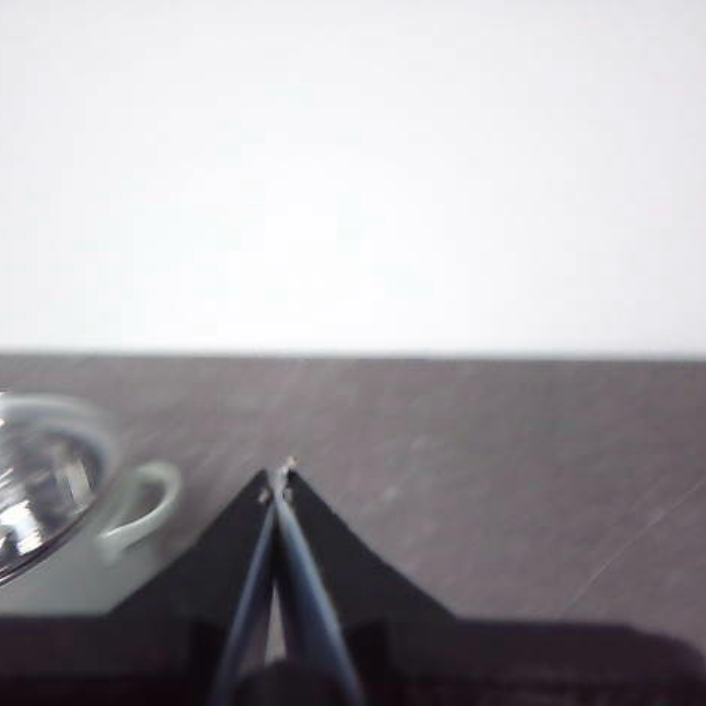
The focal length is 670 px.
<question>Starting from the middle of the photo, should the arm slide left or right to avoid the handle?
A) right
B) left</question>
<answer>A) right</answer>
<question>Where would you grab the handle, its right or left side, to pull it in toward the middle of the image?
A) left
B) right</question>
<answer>B) right</answer>
